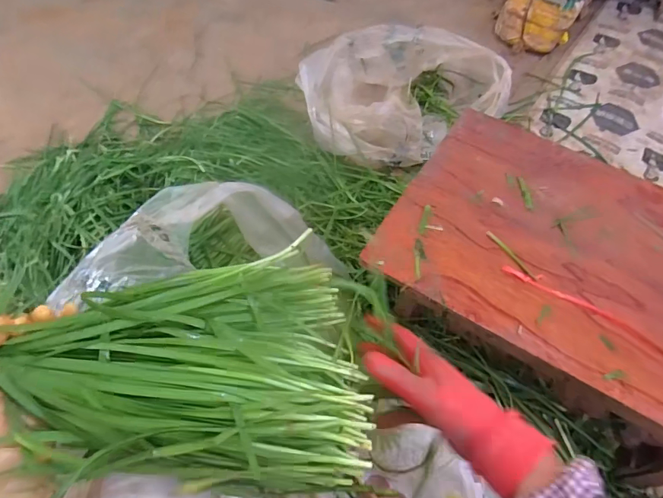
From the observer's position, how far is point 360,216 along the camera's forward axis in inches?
44.35

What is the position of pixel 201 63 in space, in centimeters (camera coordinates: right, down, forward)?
(-42.9, -61.2, 149.3)

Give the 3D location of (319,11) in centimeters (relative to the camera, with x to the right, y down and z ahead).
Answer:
(-4.8, -96.8, 184.0)

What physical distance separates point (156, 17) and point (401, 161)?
46.14 inches

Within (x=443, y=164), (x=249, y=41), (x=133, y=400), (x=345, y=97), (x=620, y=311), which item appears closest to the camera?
(x=133, y=400)

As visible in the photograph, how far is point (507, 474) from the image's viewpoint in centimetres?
34.9

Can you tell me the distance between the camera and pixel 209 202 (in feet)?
2.258

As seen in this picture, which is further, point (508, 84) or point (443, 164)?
point (508, 84)

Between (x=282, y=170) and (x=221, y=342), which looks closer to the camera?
(x=221, y=342)

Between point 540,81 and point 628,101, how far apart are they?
0.887 ft

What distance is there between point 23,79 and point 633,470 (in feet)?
6.091

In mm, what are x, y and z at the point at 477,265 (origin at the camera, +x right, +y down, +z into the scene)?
(210, 23, 647)

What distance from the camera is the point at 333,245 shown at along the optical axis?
1.037 metres

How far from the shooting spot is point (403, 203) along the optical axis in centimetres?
69.9

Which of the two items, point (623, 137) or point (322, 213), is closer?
point (322, 213)

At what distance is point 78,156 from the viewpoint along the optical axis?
1.196 meters

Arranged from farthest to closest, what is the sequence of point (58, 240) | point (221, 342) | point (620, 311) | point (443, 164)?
point (58, 240) > point (443, 164) > point (620, 311) > point (221, 342)

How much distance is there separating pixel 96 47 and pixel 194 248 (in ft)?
3.801

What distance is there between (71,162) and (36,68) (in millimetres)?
549

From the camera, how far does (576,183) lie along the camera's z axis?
74.3 cm

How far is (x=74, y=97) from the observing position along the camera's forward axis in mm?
1452

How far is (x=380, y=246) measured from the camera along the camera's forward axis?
0.662 meters

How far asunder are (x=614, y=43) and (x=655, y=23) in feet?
0.836
